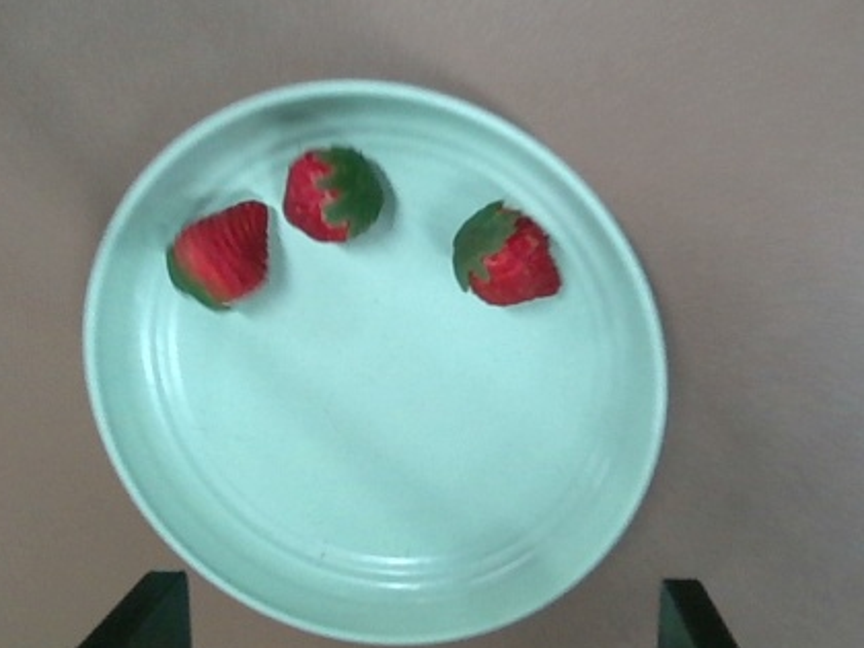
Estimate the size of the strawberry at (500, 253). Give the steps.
Real size ~ 3.2 cm
Edges: (486, 207), (516, 303)
Size in pixels = sqrt((516 - 486)**2 + (303 - 207)**2) = 101 px
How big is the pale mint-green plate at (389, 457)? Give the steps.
Real size ~ 19.6 cm
Edges: (87, 362), (665, 362)
Size in pixels = 665 - 87 = 578 px
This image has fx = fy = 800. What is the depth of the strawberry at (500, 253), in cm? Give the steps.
Distance = focal length * real size / size in pixels = 800 * 3.2 / 101 = 25.3 cm
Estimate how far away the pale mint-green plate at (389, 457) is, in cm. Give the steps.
Distance = focal length * real size / size in pixels = 800 * 19.6 / 578 = 27.1 cm
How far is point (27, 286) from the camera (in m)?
0.302
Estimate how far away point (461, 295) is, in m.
0.278
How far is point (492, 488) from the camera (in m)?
0.294
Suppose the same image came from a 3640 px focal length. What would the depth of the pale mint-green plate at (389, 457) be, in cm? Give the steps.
Distance = focal length * real size / size in pixels = 3640 * 19.6 / 578 = 123.4 cm
